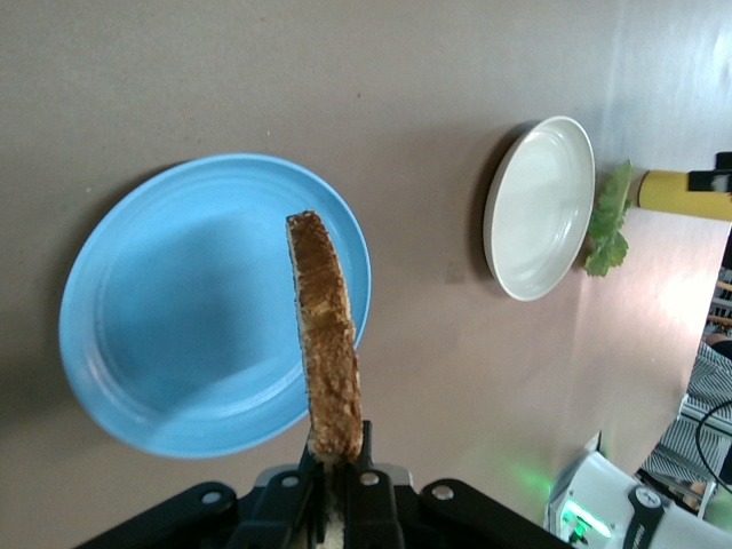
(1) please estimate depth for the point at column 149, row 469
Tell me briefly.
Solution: The point at column 149, row 469 lies at roughly 0.294 m from the camera.
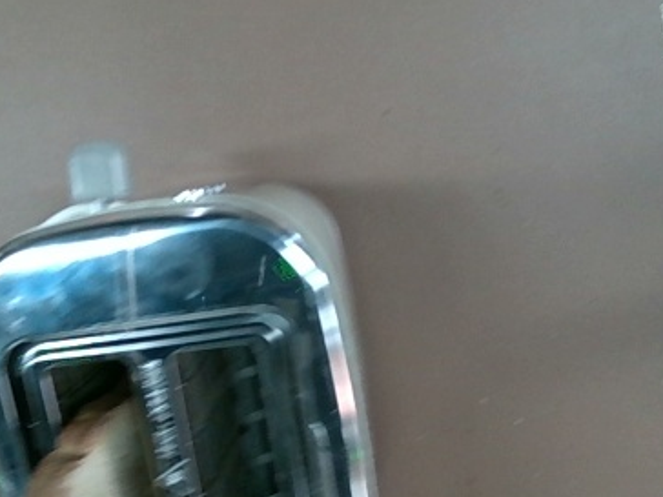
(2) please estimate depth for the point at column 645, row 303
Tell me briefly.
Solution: The point at column 645, row 303 lies at roughly 0.446 m from the camera.
